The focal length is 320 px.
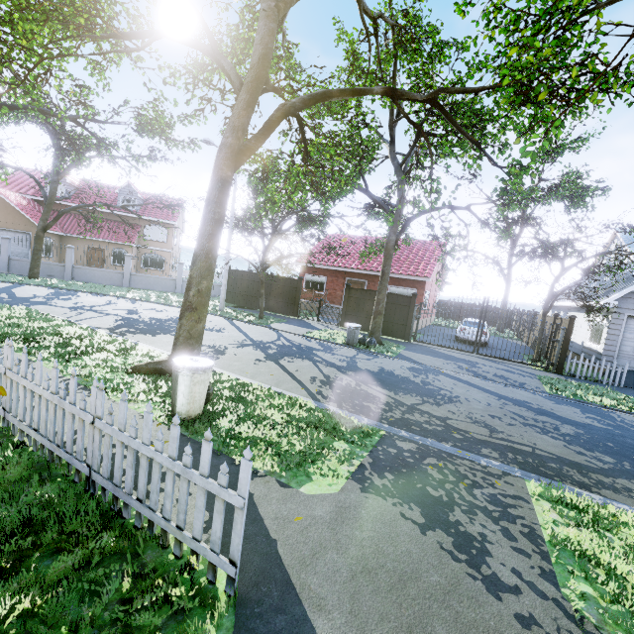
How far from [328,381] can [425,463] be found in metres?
3.90

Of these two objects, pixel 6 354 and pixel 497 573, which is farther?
pixel 6 354

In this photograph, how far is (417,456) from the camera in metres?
5.31

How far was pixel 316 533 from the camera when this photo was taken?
3.26 metres

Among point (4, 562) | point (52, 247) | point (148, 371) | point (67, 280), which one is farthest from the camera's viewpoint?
point (52, 247)

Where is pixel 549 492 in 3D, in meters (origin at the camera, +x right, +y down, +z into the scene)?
(3.51, 2.65, 4.79)

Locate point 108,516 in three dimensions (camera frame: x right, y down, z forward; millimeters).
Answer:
(-1998, 1912, 3037)

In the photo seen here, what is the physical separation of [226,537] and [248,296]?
19361 mm

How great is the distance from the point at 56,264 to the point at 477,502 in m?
28.4

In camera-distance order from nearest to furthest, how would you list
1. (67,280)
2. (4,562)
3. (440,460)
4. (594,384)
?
(4,562) → (440,460) → (594,384) → (67,280)

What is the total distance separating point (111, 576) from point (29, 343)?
305 inches

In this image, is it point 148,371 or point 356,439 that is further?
point 148,371

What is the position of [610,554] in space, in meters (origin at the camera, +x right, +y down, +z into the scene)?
(3.38, 2.73, 3.65)

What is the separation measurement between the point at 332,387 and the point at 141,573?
19.5 feet

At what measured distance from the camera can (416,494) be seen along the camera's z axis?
4180 millimetres

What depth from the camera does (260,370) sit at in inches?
345

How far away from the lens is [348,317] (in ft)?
60.6

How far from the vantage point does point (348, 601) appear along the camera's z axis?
8.55ft

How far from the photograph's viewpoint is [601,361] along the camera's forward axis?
14867 millimetres

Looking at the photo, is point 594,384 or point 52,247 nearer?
point 594,384

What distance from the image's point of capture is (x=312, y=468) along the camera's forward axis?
4359mm

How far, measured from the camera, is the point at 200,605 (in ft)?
7.88

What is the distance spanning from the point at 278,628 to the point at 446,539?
204 centimetres
